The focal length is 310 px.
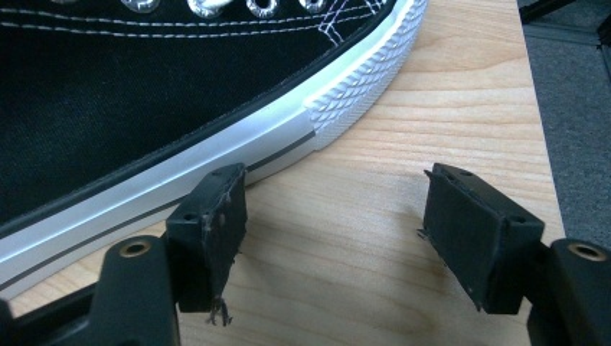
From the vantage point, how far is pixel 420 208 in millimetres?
116

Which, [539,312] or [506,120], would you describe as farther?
[506,120]

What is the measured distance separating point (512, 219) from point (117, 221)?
107mm

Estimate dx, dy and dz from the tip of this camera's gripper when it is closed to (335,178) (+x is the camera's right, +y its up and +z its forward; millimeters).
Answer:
(3, 4, 9)

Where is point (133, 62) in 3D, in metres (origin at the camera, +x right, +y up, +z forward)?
(-0.044, 0.028, 0.080)

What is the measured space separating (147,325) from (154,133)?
56 millimetres

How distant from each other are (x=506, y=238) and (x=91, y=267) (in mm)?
123

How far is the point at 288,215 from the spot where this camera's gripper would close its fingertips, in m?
0.02

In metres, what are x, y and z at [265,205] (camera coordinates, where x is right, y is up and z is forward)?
(-0.015, -0.012, 0.117)

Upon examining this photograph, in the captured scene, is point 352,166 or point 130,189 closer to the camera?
point 130,189

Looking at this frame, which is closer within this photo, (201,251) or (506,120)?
(201,251)

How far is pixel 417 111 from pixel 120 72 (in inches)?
4.34

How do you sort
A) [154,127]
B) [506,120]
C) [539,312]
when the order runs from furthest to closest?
[506,120]
[154,127]
[539,312]

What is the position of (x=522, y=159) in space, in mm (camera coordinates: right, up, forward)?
(87, 5, 124)

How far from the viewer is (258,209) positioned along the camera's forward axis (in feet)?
0.38

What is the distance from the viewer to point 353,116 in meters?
0.12

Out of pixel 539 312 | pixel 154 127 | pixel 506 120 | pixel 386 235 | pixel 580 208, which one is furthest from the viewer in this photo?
pixel 580 208

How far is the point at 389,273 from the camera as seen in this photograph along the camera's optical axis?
0.346ft

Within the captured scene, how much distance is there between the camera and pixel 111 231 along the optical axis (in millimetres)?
101

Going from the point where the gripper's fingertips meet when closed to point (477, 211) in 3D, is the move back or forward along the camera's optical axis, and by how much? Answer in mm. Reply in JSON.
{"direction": "back", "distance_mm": 42}

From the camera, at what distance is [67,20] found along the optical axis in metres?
0.07

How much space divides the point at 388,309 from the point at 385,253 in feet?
0.06

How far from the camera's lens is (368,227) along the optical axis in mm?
113

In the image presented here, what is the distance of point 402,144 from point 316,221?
48mm

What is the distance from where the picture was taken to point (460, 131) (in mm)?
130

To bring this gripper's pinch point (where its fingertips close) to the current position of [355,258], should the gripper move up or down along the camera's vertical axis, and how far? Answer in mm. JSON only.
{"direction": "down", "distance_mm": 23}

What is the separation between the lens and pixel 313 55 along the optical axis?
10.0cm
